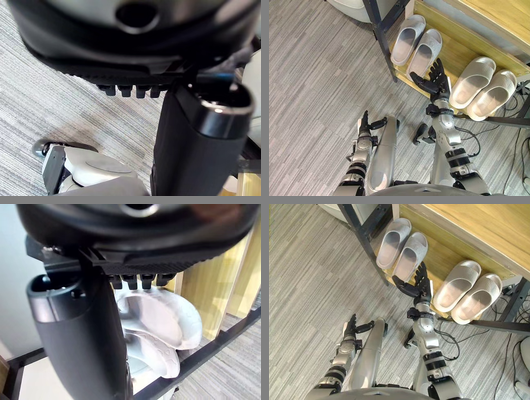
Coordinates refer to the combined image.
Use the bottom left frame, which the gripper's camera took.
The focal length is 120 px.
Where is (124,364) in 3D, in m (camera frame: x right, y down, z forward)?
(-0.006, 0.041, 0.082)

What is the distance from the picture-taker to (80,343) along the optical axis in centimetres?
5.7

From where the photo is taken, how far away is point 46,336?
0.182ft

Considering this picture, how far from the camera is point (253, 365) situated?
1.801ft

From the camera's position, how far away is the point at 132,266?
0.065 meters

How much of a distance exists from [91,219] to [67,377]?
75 mm

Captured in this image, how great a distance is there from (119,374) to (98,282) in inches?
2.24

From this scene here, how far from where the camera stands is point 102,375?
0.221 ft

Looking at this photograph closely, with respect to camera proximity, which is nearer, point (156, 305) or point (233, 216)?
point (233, 216)

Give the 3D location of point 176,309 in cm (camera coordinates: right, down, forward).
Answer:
(4.8, 0.6, 13.4)

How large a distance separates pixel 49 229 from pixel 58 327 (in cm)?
3.9

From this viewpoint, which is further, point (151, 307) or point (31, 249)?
point (151, 307)

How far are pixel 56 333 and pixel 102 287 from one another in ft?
0.096

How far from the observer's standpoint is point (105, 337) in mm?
63

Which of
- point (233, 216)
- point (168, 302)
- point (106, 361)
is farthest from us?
point (168, 302)

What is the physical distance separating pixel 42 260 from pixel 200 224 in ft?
0.213

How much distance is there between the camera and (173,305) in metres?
0.136

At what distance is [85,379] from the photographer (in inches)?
2.57

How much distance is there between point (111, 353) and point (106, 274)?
0.046 meters

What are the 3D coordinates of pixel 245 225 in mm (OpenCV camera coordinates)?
(45, -31, 48)

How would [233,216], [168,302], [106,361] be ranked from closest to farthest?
[233,216] < [106,361] < [168,302]

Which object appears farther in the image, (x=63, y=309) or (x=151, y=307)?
(x=151, y=307)

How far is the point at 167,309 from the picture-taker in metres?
0.135
